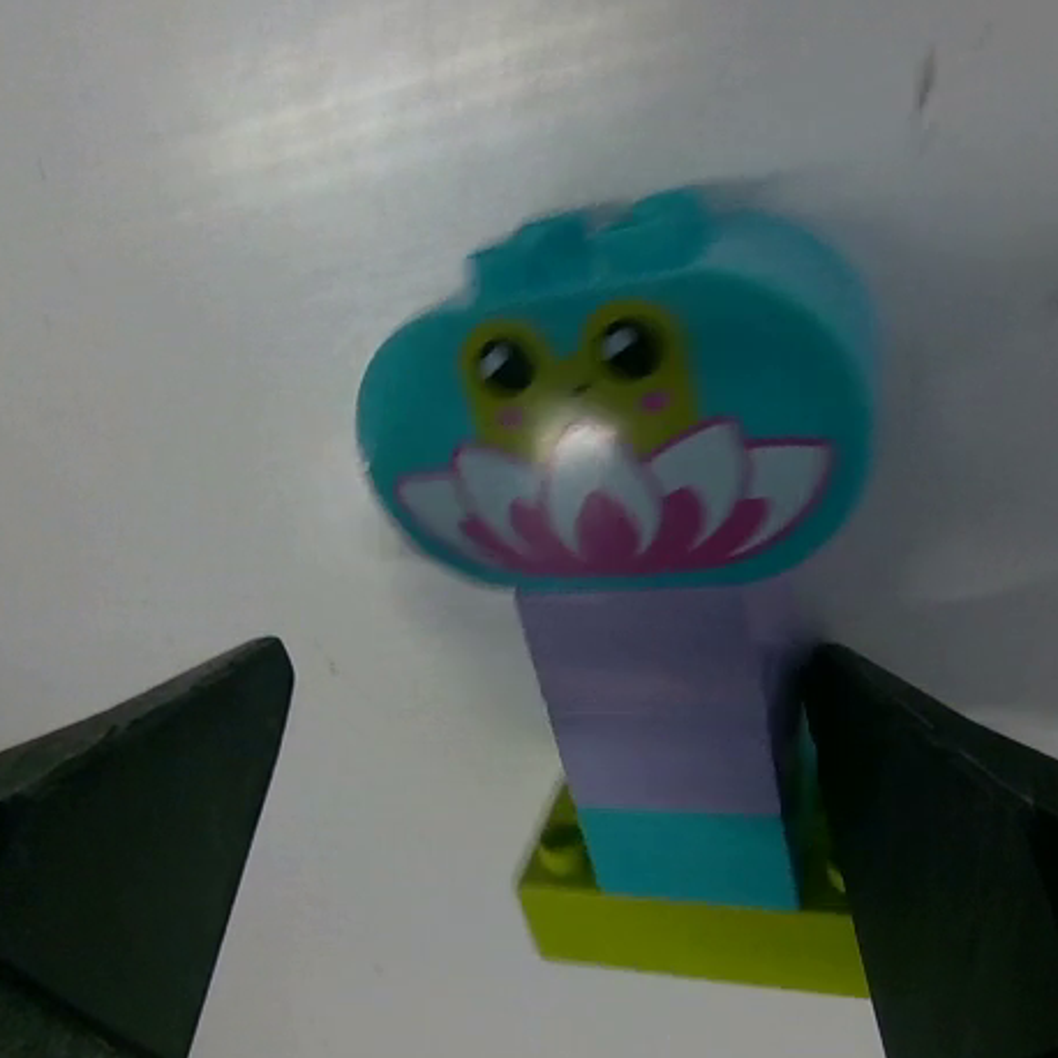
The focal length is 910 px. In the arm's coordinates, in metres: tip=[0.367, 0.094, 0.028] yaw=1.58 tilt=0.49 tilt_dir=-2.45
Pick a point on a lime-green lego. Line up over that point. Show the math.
Lime-green lego: pixel (802, 948)
Where the gripper would land: (570, 620)
Gap right in the picture ≈ 0.047 m
Gap up in the picture ≈ -0.032 m
Picture right, in the arm's axes = (cos(yaw), sin(yaw)) = (cos(1.58), sin(1.58)) = (-0.009, 1.000)
Picture up, in the arm's axes = (-sin(yaw), cos(yaw)) = (-1.000, -0.009)
Move = gap right * picture right + gap up * picture up = 0.047 * (-0.009, 1.000) + (-0.032) * (-1.000, -0.009) = (0.032, 0.047) m
Goal = tip + move = (0.367, 0.094) + (0.032, 0.047) = (0.399, 0.141) m
Distance to move = sqrt(0.032^2 + 0.047^2) = 0.057 m
Already lined up (within 0.02 m)? 0.057 >= 0.02, so no
